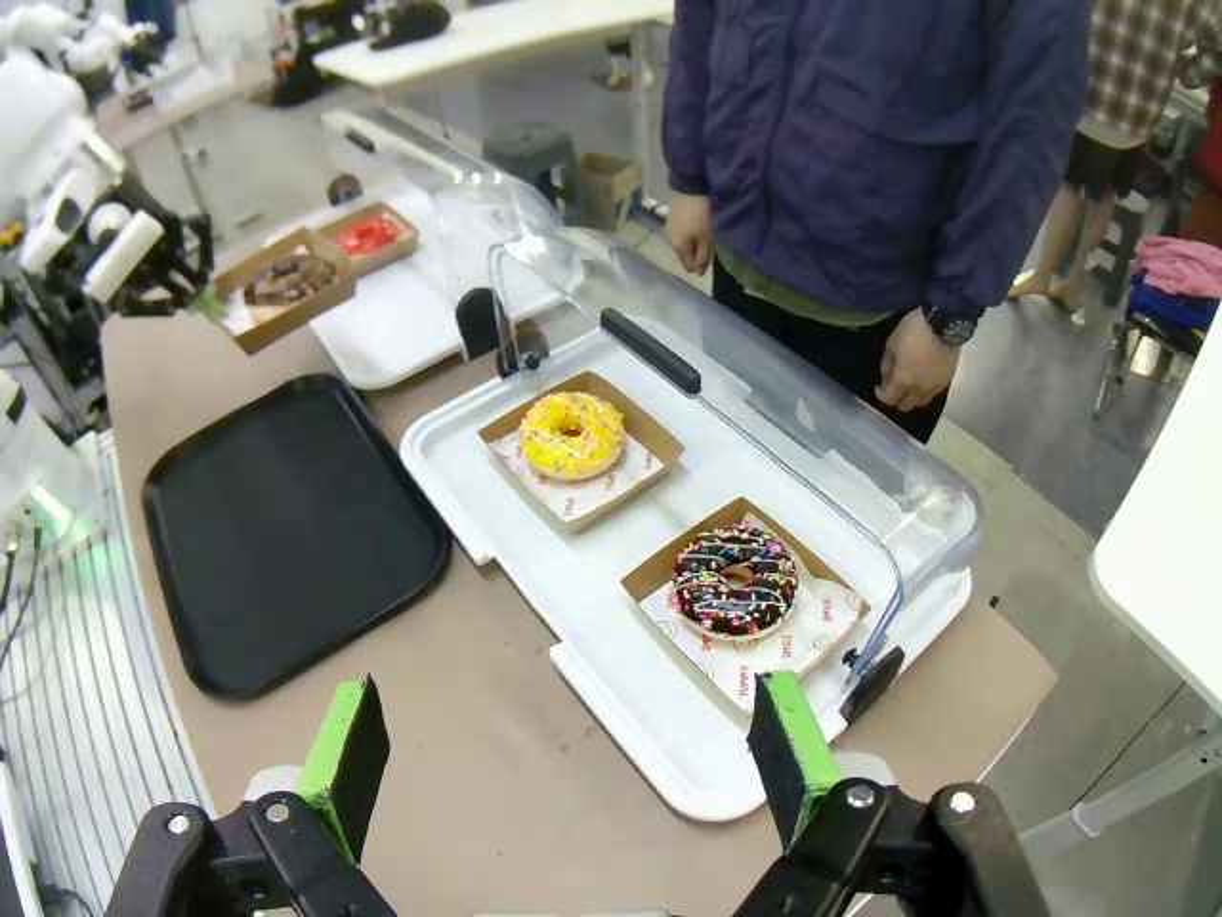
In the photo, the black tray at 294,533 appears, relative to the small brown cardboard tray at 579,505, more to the left.
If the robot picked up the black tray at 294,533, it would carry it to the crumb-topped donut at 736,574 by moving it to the right in the frame.
